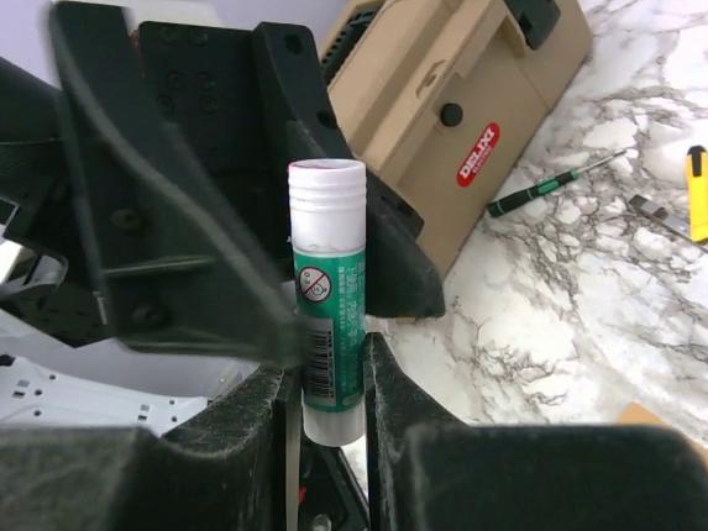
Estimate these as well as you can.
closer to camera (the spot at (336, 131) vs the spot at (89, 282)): The spot at (336, 131)
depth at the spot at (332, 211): 11.8 centimetres
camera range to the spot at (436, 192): 51.4 centimetres
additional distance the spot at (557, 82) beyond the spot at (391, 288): 43.0 centimetres
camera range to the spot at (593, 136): 51.9 centimetres
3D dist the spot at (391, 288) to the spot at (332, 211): 3.0 centimetres
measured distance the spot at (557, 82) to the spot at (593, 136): 9.0 centimetres
